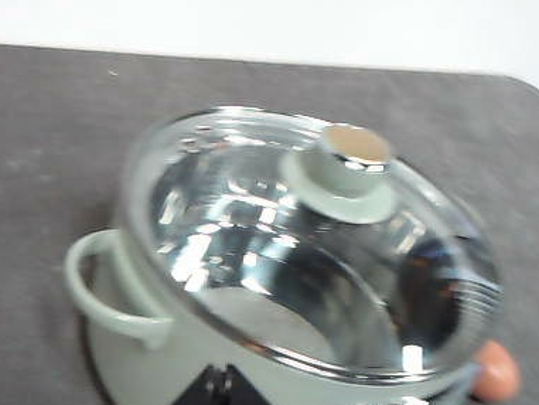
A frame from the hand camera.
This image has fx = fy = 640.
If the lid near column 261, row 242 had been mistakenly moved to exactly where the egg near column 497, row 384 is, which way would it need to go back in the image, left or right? Left
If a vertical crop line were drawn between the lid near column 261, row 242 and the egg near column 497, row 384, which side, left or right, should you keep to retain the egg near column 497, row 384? Right
